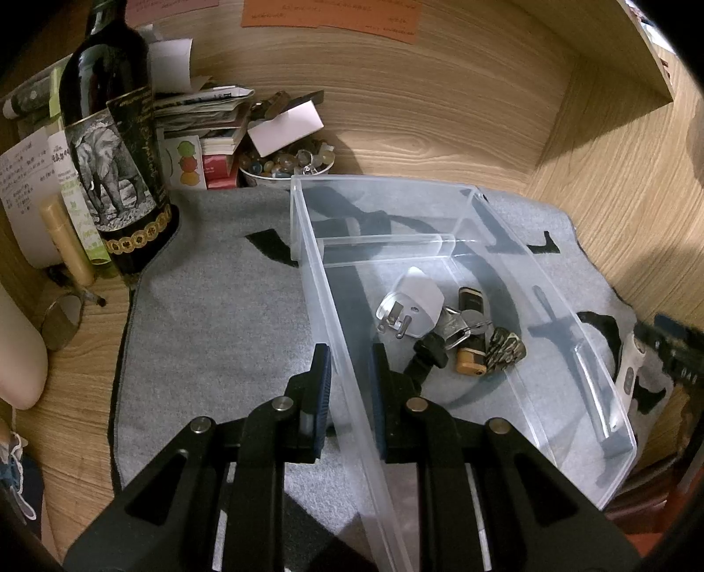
Q1. The spot at pixel (470, 316) is how far from the spot at pixel (367, 381) in centimeters?
A1. 9cm

Q2. What depth does the camera see the spot at pixel (470, 316) at in centimeters?
A2. 19cm

Q3. camera to the spot at pixel (491, 350) distance pls
I need it in centimeters.
A3. 17cm

Q4. Would you say the spot at pixel (291, 231) lies more than 8cm from where the camera is? (yes/no)
A4. Yes

Q5. From the camera's point of view, is the spot at pixel (367, 381) or the spot at pixel (300, 446) farther away?
A5. The spot at pixel (367, 381)

Q6. Say which is more distant from the camera: the spot at pixel (344, 62) or the spot at pixel (403, 152).
A6. The spot at pixel (403, 152)

Q7. Measure the straight-line distance from the spot at pixel (403, 152) to the spot at pixel (291, 231). I need it in centimeters.
A7. 25cm

Q8. what is distance between the spot at pixel (491, 350) and the spot at pixel (344, 62)
I need it in centimeters.
A8. 34cm

